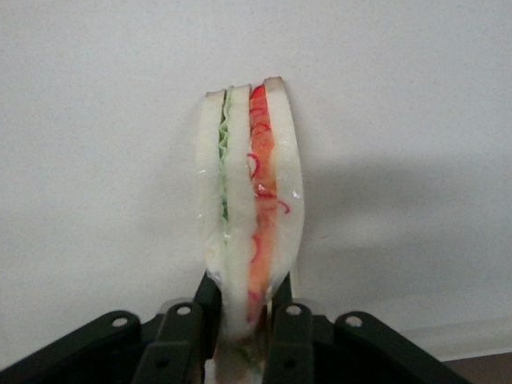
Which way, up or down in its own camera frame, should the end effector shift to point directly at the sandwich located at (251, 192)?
up
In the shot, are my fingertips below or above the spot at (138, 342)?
above
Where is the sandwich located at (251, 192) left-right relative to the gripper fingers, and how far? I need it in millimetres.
right by 2
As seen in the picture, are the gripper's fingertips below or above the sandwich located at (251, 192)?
below
